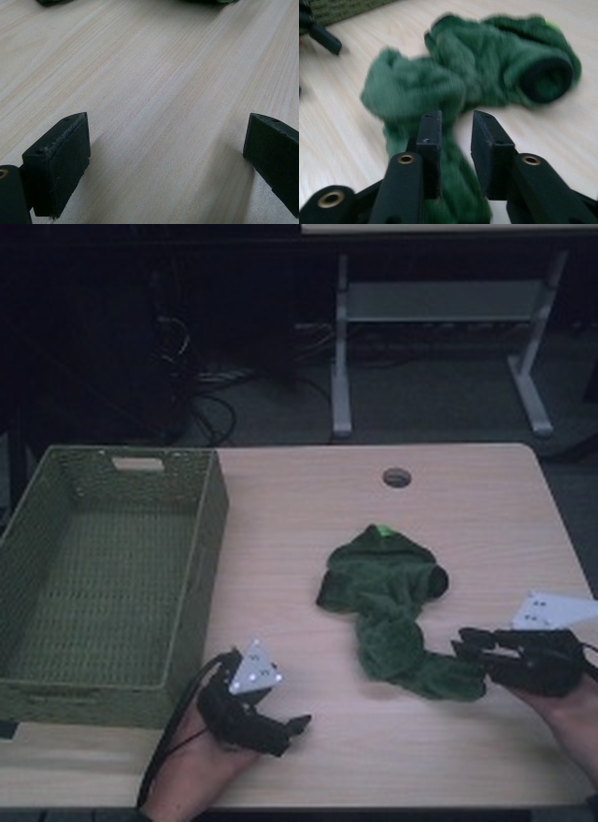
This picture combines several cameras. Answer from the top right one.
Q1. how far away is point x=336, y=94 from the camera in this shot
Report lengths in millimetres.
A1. Approximately 226 mm.

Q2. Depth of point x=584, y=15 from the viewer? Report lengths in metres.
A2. Looks like 0.327 m.

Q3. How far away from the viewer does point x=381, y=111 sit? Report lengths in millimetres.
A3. Close to 160 mm.

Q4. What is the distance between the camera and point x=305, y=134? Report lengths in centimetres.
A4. Estimated at 19.4 cm.

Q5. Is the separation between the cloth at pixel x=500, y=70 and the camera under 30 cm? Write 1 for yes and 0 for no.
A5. 1

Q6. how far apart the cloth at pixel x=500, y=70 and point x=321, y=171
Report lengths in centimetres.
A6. That's roughly 18.7 cm.

